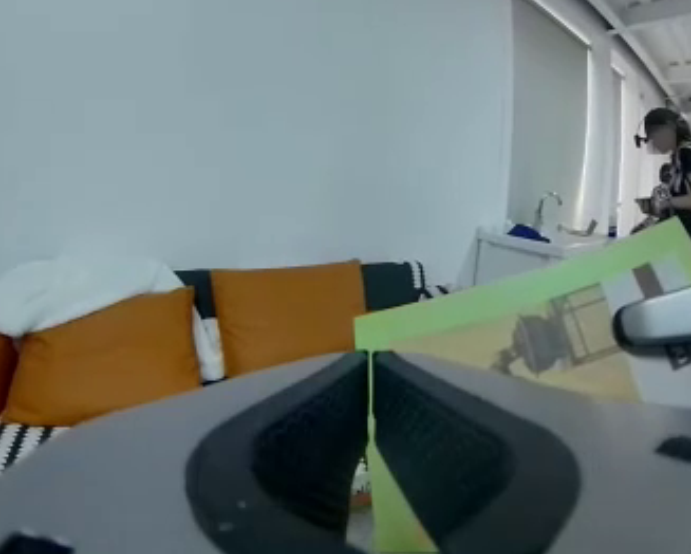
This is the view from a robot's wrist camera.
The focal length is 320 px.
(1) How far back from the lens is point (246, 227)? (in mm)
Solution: About 1114 millimeters.
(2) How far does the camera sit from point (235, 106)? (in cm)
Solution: The depth is 97.5 centimeters.
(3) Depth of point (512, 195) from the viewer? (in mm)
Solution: The depth is 1981 millimeters.
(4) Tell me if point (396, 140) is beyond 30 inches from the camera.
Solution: yes
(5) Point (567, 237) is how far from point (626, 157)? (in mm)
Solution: About 2642 millimeters apart.
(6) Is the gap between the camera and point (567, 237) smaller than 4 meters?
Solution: yes
